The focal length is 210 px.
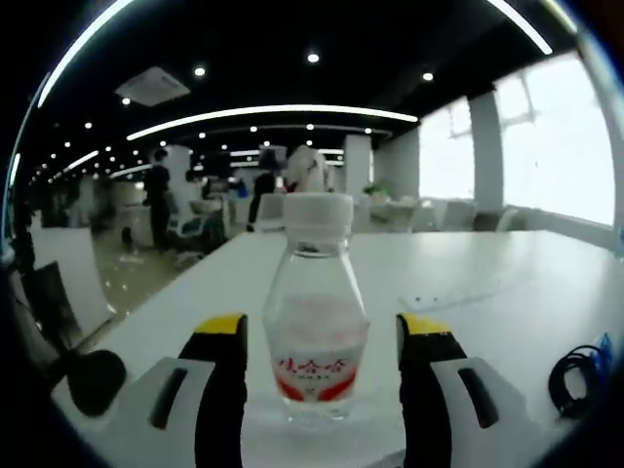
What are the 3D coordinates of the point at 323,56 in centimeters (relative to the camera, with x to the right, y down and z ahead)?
(3.4, -250.4, 224.7)

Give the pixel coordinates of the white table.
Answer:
[507, 283]

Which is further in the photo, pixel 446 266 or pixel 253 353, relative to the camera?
pixel 446 266

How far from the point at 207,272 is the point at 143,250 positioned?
3.79 m

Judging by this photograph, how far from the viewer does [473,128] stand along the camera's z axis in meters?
2.26

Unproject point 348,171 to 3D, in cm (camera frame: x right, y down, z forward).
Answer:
(74.5, -153.5, 540.3)

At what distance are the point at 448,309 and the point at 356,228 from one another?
274.2 cm

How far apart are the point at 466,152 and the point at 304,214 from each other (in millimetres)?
3633

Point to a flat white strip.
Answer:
(458, 290)

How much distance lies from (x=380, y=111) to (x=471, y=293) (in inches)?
163.62

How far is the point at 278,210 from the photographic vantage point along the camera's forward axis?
226.5cm

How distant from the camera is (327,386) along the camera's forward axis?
0.08 metres

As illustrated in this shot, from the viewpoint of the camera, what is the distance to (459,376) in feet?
0.14

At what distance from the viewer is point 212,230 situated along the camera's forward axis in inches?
104.42

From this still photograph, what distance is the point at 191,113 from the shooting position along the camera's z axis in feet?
10.64

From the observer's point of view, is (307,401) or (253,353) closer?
(307,401)

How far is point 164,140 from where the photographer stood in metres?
3.85

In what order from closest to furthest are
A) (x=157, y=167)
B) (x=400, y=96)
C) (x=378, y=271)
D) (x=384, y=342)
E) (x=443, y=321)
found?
(x=384, y=342), (x=443, y=321), (x=378, y=271), (x=157, y=167), (x=400, y=96)

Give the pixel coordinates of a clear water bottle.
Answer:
[314, 322]

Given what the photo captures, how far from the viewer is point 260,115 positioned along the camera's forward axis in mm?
4297
